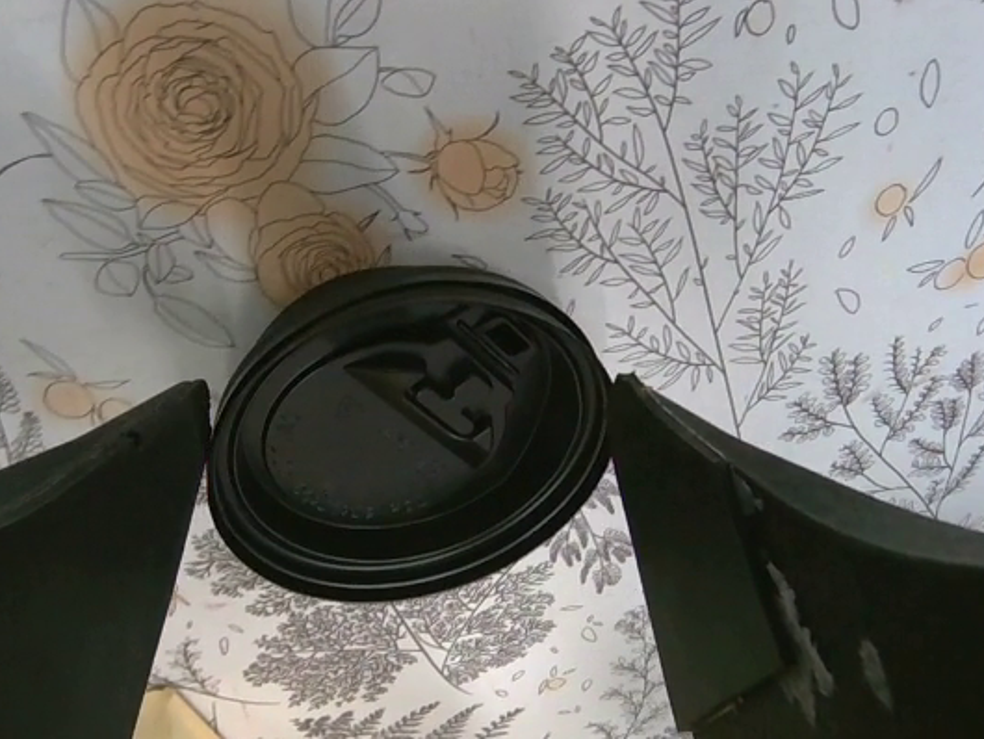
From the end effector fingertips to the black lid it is 2.4 centimeters.
